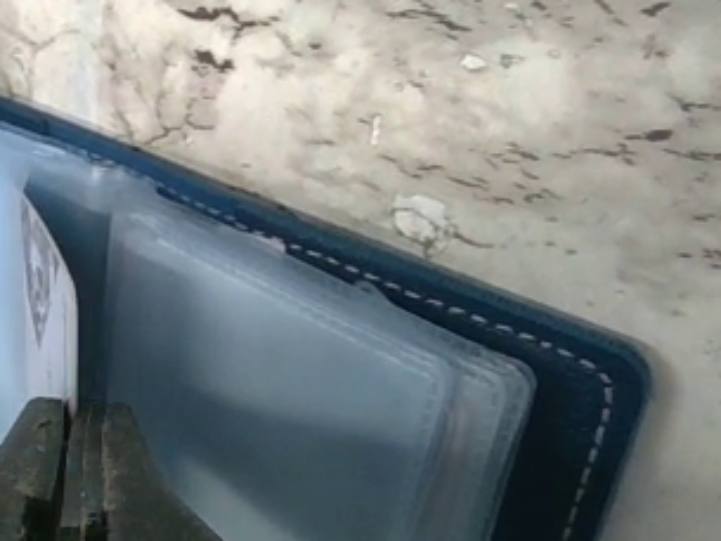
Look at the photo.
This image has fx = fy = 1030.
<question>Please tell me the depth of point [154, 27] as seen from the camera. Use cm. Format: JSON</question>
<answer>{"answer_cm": 15.2}</answer>
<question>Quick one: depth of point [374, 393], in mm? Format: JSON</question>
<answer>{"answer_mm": 135}</answer>
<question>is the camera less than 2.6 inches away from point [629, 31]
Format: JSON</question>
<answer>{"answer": false}</answer>
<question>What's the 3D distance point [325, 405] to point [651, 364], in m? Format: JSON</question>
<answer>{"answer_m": 0.040}</answer>
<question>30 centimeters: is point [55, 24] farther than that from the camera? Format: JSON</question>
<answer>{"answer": false}</answer>
